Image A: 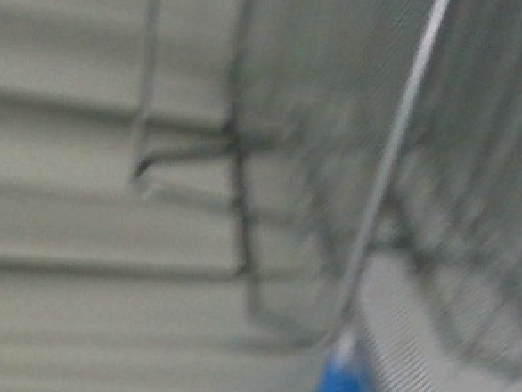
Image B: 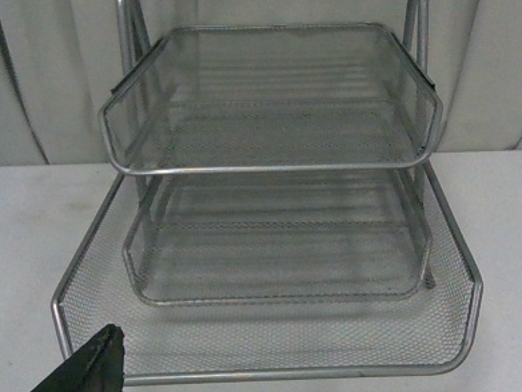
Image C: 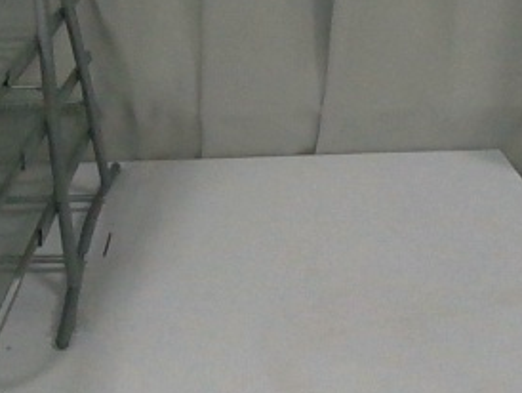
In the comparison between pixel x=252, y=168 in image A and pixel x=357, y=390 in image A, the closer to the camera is pixel x=252, y=168 in image A.
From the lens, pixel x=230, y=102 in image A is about 0.607 m away.
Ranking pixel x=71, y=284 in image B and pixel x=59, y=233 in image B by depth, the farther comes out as pixel x=59, y=233 in image B.
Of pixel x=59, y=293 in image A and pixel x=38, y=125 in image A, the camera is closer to pixel x=38, y=125 in image A.
